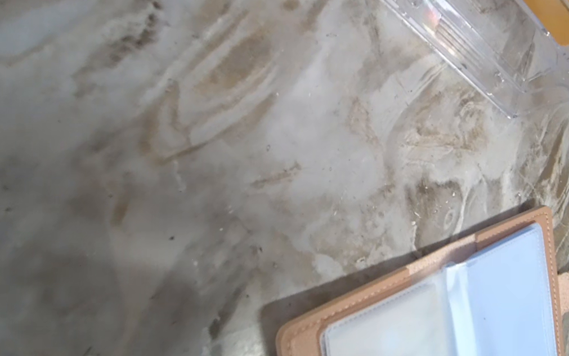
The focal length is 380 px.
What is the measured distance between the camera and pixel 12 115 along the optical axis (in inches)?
4.00

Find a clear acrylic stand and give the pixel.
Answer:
(459,32)

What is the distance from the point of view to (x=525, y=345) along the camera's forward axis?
0.564ft

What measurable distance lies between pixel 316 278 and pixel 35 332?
0.080m

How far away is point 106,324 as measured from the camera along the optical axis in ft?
0.361

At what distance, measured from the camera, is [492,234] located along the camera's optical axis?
171 mm

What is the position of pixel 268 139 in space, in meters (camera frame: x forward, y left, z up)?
(0.128, 0.004, 0.012)

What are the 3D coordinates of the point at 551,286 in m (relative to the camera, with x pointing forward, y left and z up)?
(0.186, -0.143, -0.054)

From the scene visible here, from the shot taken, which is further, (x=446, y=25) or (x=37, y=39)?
(x=446, y=25)

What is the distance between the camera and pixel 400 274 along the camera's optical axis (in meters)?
0.146

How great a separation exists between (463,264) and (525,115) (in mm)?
88

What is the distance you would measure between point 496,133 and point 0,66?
7.43 inches

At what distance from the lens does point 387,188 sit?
0.148m

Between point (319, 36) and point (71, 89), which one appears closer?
point (71, 89)

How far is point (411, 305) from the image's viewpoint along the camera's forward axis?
143 mm

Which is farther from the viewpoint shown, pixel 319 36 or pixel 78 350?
pixel 319 36

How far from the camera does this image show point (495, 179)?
0.176 m

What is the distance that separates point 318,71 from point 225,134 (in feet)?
0.132
